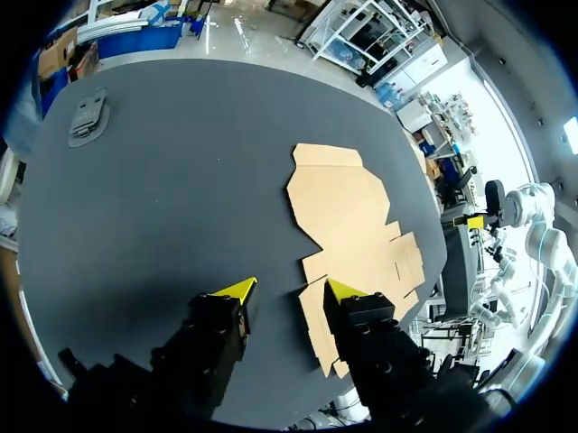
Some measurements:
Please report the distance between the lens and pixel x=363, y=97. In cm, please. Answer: 251.9cm
